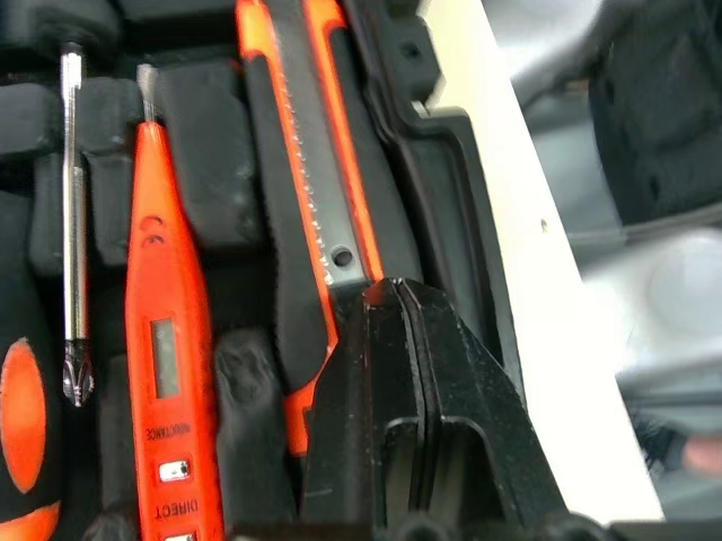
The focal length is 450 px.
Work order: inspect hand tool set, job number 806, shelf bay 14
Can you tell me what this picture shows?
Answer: A black gripper reaches over a dark tool case holding an orange voltage tester, an orange-and-black utility knife and a metal shaft with a cross-shaped tip.
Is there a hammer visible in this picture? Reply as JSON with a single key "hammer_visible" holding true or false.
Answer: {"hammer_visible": false}
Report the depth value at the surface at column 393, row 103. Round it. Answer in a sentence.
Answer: Its depth is about 11 centimeters.
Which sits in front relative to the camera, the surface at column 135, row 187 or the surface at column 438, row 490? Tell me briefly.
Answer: Looks like the surface at column 438, row 490.
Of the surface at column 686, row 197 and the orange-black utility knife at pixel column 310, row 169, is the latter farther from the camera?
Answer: nope
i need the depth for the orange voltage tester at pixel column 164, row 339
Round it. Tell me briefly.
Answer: About 9 centimeters from the camera.
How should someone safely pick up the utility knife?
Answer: By its handle, with the blade retracted
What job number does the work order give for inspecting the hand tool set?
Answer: Job number 806
